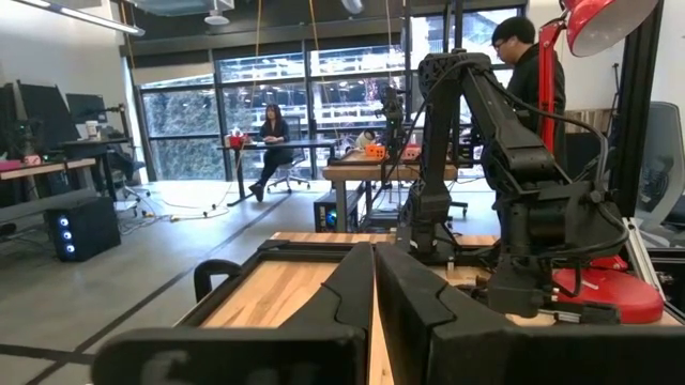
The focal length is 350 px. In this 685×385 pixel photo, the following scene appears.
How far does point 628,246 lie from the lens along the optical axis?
613 mm

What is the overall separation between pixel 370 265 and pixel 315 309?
0.025 meters

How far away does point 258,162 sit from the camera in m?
4.992

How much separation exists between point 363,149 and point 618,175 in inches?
79.64

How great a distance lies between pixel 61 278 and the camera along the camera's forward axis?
2.776 metres

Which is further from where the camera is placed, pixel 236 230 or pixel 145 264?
pixel 236 230

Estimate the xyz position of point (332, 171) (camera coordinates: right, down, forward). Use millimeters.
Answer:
(-71, -142, 2035)

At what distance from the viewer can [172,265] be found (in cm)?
290.0

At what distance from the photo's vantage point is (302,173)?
5.052 meters

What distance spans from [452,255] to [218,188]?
4.910m

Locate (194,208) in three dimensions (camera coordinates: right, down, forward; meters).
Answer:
(-1.954, 0.158, 4.495)

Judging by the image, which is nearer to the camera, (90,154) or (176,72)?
(90,154)

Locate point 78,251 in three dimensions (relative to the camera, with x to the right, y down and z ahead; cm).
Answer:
(-240.6, 50.7, 310.2)

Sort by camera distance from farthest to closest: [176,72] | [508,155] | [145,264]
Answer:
1. [176,72]
2. [145,264]
3. [508,155]

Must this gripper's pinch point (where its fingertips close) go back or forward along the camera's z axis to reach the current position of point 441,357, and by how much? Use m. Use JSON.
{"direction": "back", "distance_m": 0.055}

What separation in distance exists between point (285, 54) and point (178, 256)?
10.174ft

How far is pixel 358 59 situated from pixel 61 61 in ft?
12.261

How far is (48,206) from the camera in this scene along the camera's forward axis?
10.176 ft

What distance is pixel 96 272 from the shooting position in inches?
112.24

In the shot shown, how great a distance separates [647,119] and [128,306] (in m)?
2.749

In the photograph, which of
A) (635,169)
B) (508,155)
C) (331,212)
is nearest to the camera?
(508,155)

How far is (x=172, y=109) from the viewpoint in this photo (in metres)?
5.231

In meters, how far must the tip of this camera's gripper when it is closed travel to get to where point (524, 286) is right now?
0.321

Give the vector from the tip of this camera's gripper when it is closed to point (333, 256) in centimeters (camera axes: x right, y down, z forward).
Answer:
(-3.5, 11.6, 67.0)

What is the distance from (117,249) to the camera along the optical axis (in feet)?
10.971

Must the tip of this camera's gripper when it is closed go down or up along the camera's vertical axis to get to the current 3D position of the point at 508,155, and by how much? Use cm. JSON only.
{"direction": "up", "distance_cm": 6.7}

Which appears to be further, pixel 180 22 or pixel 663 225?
pixel 180 22
